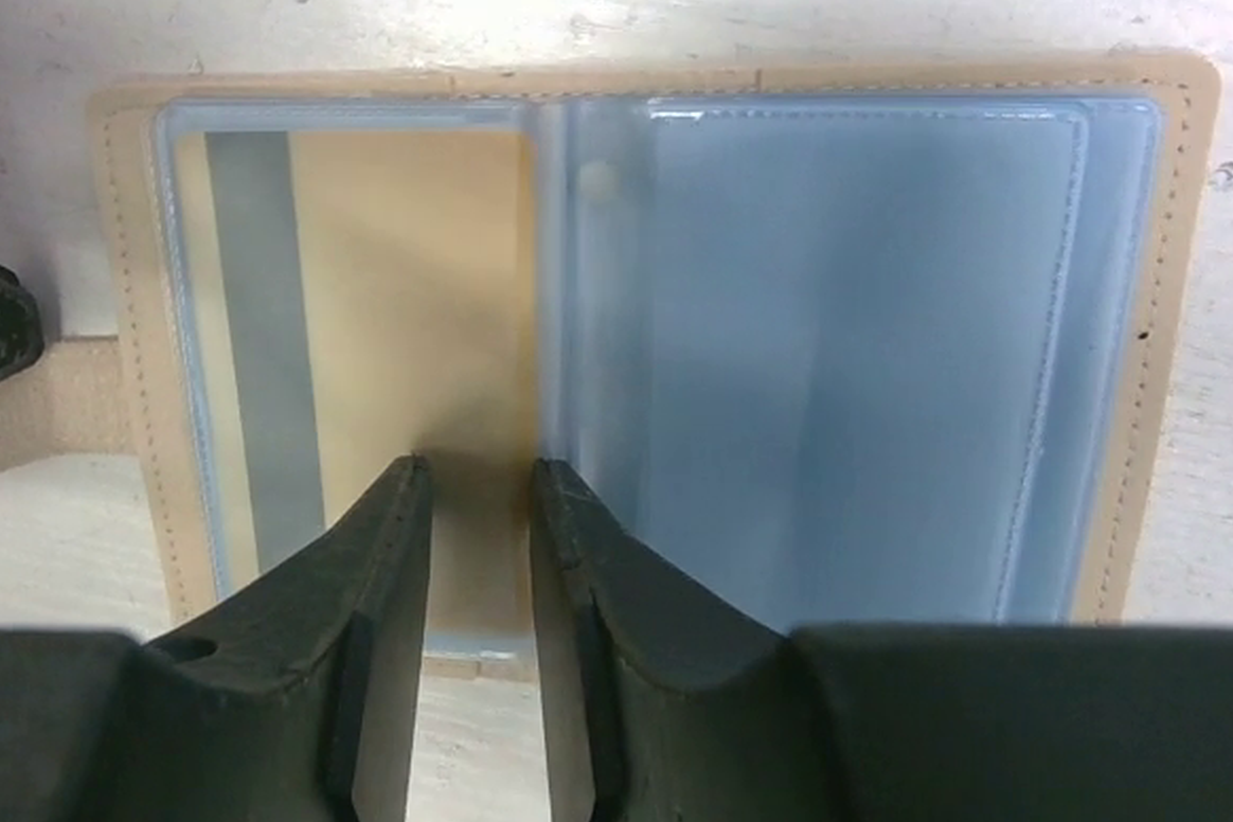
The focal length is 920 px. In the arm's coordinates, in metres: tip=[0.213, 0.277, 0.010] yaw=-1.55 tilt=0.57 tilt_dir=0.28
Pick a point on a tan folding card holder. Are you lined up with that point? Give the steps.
Tan folding card holder: at (638, 270)
Spot straight below the gripper: (478, 475)
Error right in the picture ≈ 0.024 m
Error up in the picture ≈ 0.035 m
Picture right, in the arm's axes = (cos(yaw), sin(yaw)) = (cos(-1.55), sin(-1.55)) = (0.021, -1.000)
Picture up, in the arm's axes = (-sin(yaw), cos(yaw)) = (1.000, 0.021)
Move = error right × picture right + error up × picture up = 0.024 × (0.021, -1.000) + 0.035 × (1.000, 0.021) = (0.036, -0.023) m
Goal = tip + move = (0.213, 0.277) + (0.036, -0.023) = (0.249, 0.254) m
Distance to move = √(0.036² + (-0.023)²) = 0.043 m
Lined up (within 0.02 m)? 0.043 ≥ 0.02, so no
